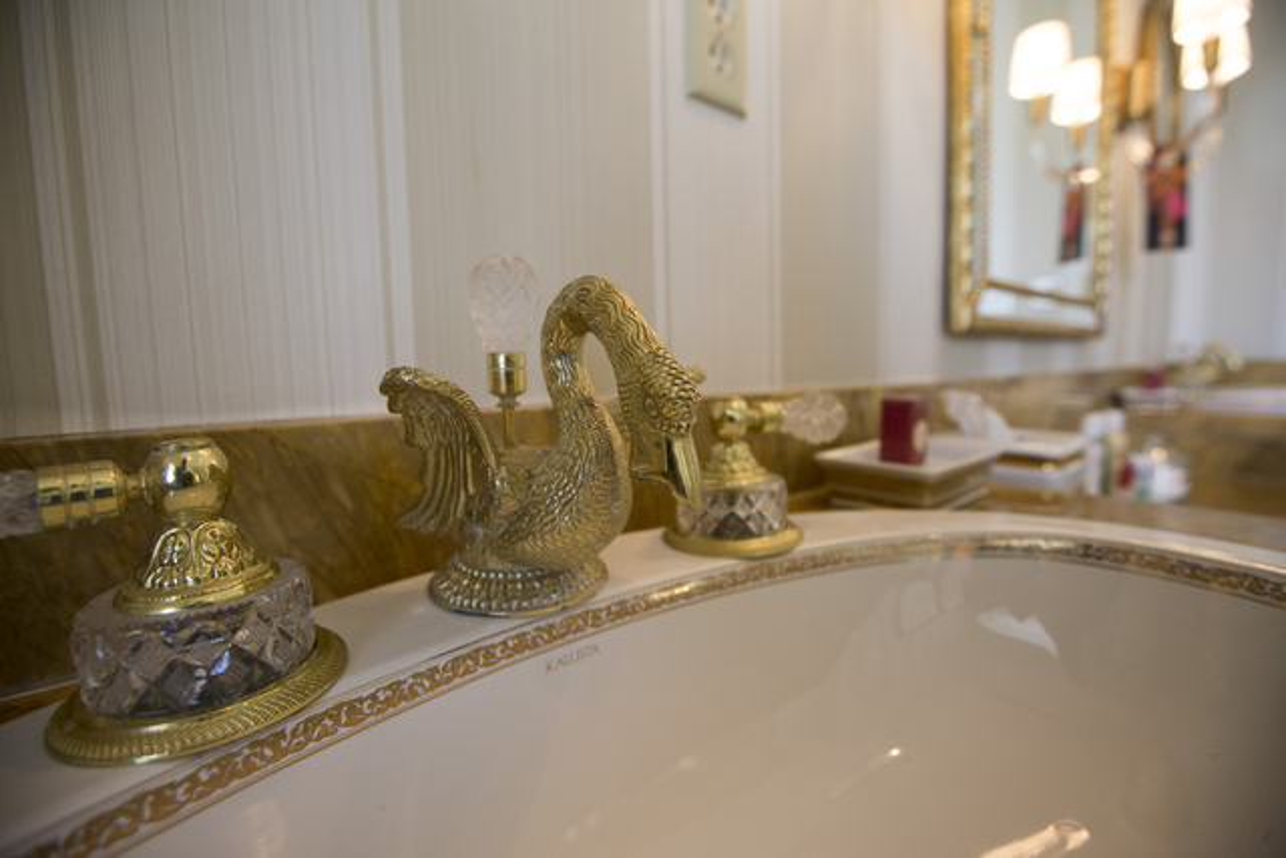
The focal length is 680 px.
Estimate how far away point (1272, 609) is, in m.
0.342
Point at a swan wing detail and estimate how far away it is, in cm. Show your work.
Location: (443, 447)
Edge pixels: (422, 370), (461, 517)
Apparent span = √((461 − 422)² + (517 − 370)²) = 152 px
Real span ≈ 7.0 cm
Depth = focal length × real span ÷ apparent span = 680 × 7.0 ÷ 152 = 31.3 cm
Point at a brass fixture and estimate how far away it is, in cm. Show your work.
Location: (561, 479)
Edge pixels: (433, 599), (658, 338)
Apparent span = √((658 − 433)² + (599 − 338)²) = 345 px
Real span ≈ 15.2 cm
Depth = focal length × real span ÷ apparent span = 680 × 15.2 ÷ 345 = 30.0 cm
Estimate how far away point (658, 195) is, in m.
0.486
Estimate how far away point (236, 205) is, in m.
0.333
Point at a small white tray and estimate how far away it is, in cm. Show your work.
Location: (935, 459)
Edge pixels: (818, 463), (1003, 449)
Apparent span = √((1003 − 818)² + (463 − 449)²) = 186 px
Real span ≈ 15.6 cm
Depth = focal length × real span ÷ apparent span = 680 × 15.6 ÷ 186 = 57.0 cm
